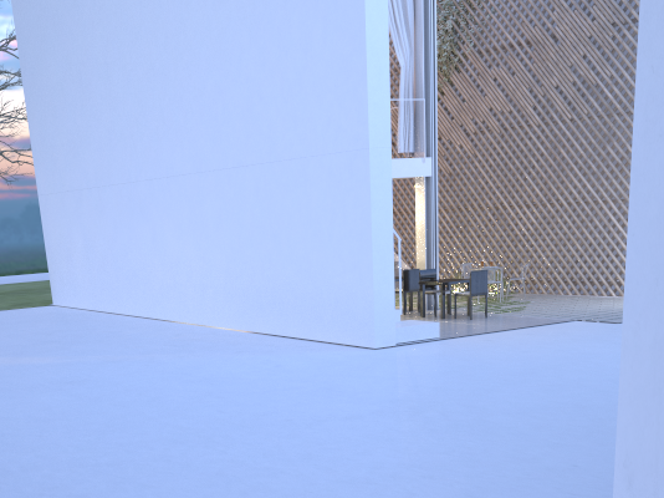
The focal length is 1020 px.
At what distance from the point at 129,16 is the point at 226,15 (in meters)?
2.03

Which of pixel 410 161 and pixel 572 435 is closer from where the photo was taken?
pixel 572 435

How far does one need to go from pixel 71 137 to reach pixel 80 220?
0.91 m

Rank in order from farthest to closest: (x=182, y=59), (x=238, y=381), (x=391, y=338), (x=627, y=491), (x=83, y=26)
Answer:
(x=83, y=26) > (x=182, y=59) > (x=391, y=338) > (x=238, y=381) > (x=627, y=491)

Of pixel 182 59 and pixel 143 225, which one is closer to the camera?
pixel 182 59

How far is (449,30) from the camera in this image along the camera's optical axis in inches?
497

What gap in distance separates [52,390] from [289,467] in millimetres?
3014

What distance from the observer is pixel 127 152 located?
1158cm

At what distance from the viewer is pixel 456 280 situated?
9.79 metres

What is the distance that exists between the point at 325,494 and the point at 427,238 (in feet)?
22.7

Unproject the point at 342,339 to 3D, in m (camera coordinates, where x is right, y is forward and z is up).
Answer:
(0.09, 8.29, -0.69)

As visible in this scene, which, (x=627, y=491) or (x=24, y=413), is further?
(x=24, y=413)

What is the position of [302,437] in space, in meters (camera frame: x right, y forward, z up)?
(-0.14, 4.88, -0.86)

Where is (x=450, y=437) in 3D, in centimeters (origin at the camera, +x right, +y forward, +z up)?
(55, 471, -83)

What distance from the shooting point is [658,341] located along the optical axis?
3.17m

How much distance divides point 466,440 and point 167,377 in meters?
2.99

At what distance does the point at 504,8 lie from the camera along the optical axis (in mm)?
12086

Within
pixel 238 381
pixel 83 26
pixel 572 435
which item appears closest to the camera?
pixel 572 435

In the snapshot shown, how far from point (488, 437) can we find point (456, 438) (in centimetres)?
14

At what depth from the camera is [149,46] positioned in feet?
35.6

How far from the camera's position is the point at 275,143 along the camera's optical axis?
8.97 meters

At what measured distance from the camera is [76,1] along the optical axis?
1233cm

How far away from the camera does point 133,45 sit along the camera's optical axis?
11.2 meters
